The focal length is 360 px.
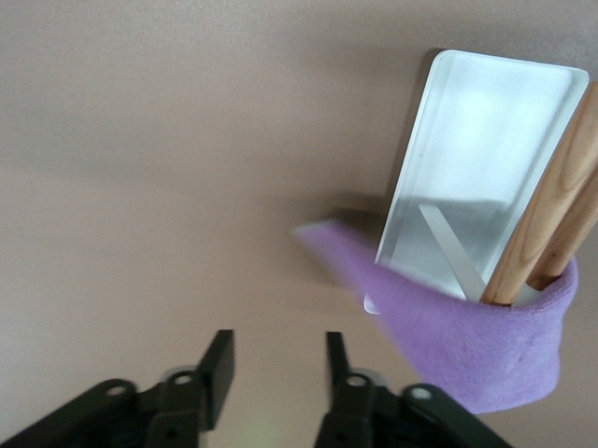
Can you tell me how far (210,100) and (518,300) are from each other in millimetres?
250

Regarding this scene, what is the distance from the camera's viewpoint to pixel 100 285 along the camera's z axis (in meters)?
0.376

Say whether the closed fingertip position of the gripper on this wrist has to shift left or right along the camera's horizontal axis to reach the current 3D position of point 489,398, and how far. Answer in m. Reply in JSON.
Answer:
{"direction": "right", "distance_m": 0.124}

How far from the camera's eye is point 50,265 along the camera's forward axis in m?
0.366

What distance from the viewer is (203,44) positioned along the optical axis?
0.256 meters

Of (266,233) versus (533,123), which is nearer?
(533,123)

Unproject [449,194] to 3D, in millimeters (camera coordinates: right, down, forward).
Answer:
(123, -28, 301)

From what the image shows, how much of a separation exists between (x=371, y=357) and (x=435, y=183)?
21.6cm

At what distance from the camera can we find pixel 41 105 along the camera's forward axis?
11.21 inches

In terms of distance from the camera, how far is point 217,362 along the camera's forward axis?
5.38 inches

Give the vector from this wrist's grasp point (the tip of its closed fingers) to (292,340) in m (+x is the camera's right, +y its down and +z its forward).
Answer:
(0.000, 0.062, 0.236)

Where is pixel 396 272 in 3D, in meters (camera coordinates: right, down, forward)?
(0.063, 0.030, 0.243)

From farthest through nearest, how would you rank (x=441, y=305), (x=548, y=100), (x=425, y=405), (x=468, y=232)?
(x=468, y=232), (x=548, y=100), (x=441, y=305), (x=425, y=405)

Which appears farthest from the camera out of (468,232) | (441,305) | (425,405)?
(468,232)

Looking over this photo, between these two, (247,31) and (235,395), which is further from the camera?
(235,395)

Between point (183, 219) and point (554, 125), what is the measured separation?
0.309 meters

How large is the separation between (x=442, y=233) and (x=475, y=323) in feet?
0.316

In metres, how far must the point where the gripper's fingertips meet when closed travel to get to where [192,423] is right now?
0.075

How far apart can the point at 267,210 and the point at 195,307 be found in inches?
5.68

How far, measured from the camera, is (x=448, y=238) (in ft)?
0.898

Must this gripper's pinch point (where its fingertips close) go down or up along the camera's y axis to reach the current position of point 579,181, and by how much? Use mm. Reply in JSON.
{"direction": "up", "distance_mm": 82}

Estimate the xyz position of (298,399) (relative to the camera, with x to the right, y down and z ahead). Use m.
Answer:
(-0.004, 0.216, 0.453)

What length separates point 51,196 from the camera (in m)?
0.325

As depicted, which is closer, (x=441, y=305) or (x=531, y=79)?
(x=441, y=305)

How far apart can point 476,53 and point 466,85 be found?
2.1 centimetres

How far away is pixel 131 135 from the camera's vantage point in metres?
0.293

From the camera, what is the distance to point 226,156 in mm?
297
